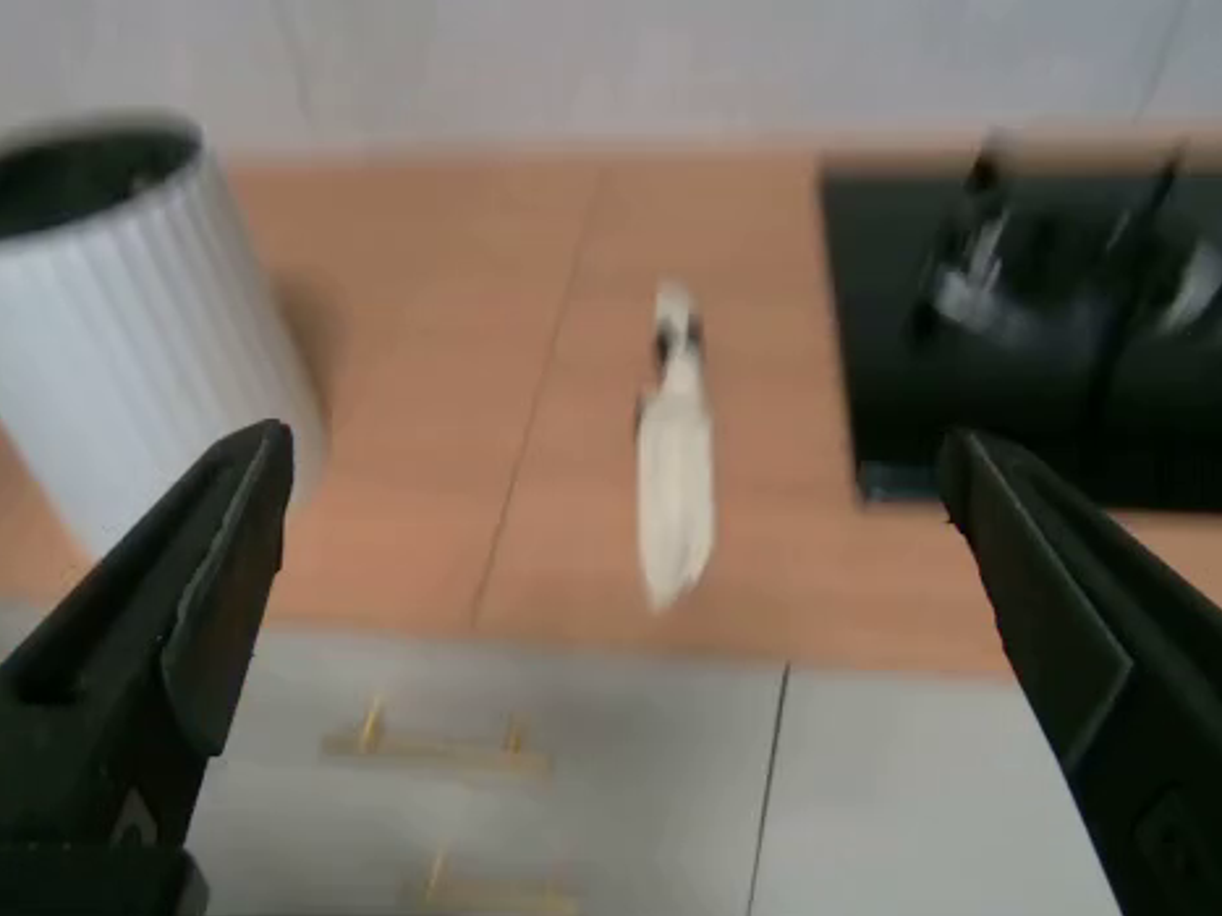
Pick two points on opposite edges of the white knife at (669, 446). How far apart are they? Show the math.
Actual size ≈ 4.6 cm
Opposite edges: (637, 446), (713, 446)
Apparent size = 713 − 637 = 76 px
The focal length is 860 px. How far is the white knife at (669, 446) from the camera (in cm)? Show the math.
Depth = focal length × actual size ÷ apparent size = 860 × 4.6 ÷ 76 = 52.1 cm
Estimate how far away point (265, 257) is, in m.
0.74
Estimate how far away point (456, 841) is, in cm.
76.4
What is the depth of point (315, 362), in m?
0.62
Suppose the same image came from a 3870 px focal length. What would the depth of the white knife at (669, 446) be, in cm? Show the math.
Depth = focal length × actual size ÷ apparent size = 3870 × 4.6 ÷ 76 = 234.2 cm
